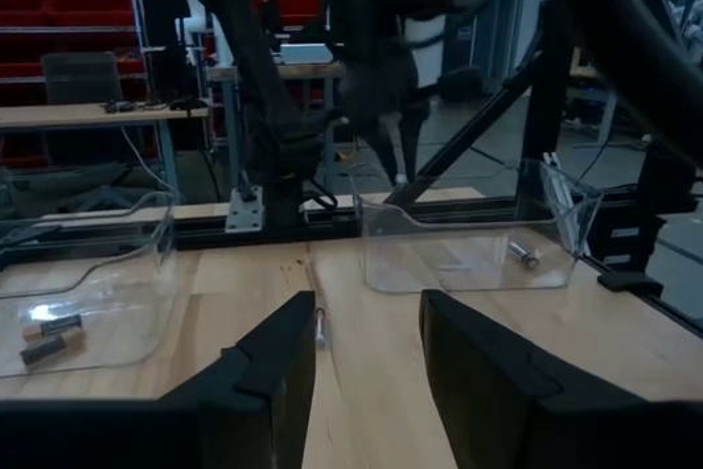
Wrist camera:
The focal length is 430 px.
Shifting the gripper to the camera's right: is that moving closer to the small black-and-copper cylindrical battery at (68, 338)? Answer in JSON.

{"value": "no"}

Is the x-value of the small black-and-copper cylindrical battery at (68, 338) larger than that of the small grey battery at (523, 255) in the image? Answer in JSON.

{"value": "no"}

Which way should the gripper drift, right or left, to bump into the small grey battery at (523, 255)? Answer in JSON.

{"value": "right"}

